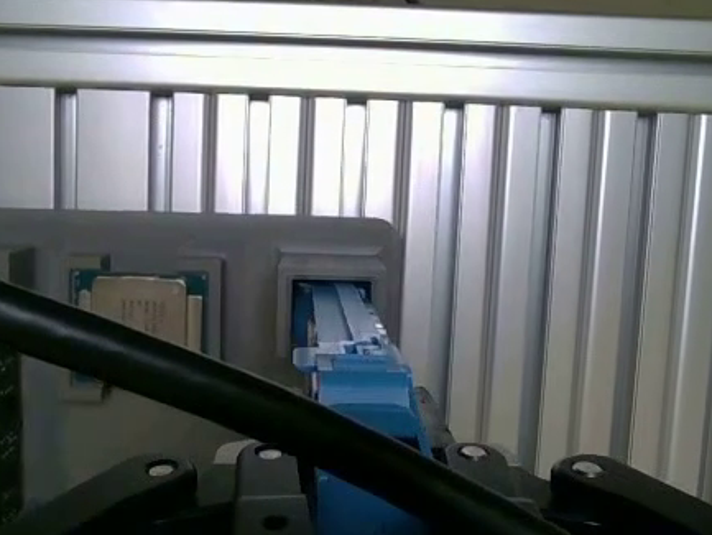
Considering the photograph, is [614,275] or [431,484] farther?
[614,275]

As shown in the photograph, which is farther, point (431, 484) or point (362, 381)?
point (362, 381)

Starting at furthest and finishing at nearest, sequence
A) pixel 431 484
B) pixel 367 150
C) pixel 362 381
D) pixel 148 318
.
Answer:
1. pixel 367 150
2. pixel 148 318
3. pixel 362 381
4. pixel 431 484

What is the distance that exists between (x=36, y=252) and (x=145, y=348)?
200 millimetres

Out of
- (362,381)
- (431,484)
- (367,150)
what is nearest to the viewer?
(431,484)

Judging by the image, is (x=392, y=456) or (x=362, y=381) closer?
(x=392, y=456)

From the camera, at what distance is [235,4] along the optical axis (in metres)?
0.254

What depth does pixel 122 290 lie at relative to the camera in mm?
242

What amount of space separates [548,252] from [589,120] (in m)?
0.057

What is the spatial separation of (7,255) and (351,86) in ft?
0.490

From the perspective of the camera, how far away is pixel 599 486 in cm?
10.4

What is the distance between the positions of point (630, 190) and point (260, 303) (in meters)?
0.161

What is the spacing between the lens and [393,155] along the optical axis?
10.54 inches

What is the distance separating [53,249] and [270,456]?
183 mm

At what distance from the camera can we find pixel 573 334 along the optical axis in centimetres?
28.3

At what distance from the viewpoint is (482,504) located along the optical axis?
3.34 inches

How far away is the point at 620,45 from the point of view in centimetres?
26.9

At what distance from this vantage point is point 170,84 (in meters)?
0.256

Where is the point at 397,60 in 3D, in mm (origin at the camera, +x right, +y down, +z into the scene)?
(17, -85, 263)

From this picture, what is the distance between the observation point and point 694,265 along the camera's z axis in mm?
284

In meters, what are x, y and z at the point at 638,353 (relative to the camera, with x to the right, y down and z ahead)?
(0.120, 0.036, 0.286)

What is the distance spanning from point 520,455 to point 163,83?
217 mm

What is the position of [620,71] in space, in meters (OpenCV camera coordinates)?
(0.109, -0.081, 0.272)
